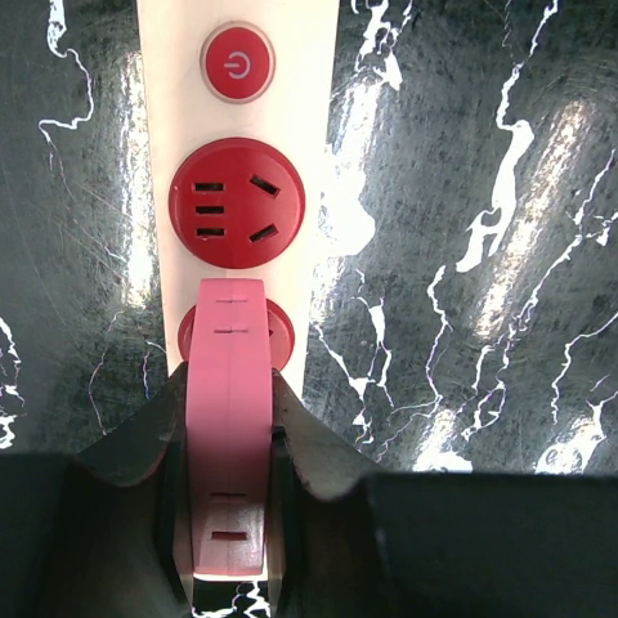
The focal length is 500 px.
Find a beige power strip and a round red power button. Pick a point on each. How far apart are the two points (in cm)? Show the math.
Beige power strip: at (189, 116), depth ≈ 12.4 cm
Round red power button: at (238, 57), depth ≈ 11.6 cm
Offset across the image ≈ 1.6 cm
Depth offset = 12.4 - 11.6 = 0.8 cm
Distance = sqrt(offset across the image^2 + depth offset^2) = sqrt(1.6^2 + 0.8^2) = 1.8 cm
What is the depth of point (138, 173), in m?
0.16
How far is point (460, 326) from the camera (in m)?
0.19
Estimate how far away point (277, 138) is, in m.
0.13
